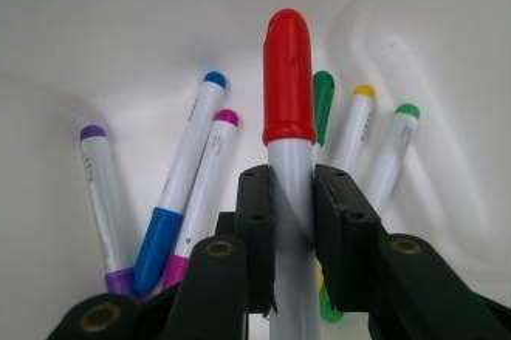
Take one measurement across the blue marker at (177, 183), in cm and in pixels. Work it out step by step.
Actual span ≈ 13.4 cm
Endpoints: (141, 294), (215, 73)
Span in pixels = √((215 - 141)² + (294 - 73)²) = 233 px
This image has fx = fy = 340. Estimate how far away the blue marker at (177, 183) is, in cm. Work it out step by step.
Depth = focal length · actual span / span in pixels = 340 · 13.4 / 233 = 19.6 cm
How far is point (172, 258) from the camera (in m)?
0.184
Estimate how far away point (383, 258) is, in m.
0.069
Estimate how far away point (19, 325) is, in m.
0.133
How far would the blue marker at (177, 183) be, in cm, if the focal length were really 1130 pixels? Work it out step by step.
Depth = focal length · actual span / span in pixels = 1130 · 13.4 / 233 = 65.0 cm
